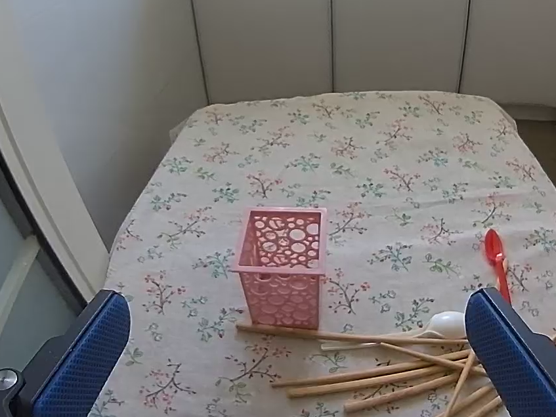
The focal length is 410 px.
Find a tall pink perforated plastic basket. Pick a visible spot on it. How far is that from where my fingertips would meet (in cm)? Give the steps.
Where the fingertips would meet: pixel (298, 281), depth ≈ 13.1 cm
Tall pink perforated plastic basket: pixel (295, 285), depth ≈ 34.5 cm
Forward = object depth - fingertip depth = 34.5 - 13.1 = 21.4 cm
Right of the fingertips ≈ -0.3 cm
Down from the fingertips ≈ 6.0 cm
Distance = sqrt(forward^2 + right^2 + down^2) = sqrt(21.4^2 + (-0.3)^2 + 6.0^2) = 22.2 cm
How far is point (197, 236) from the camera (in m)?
0.501
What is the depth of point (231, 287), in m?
0.436
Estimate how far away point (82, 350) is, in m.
0.079
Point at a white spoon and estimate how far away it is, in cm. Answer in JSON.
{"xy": [448, 324], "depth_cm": 37.4}
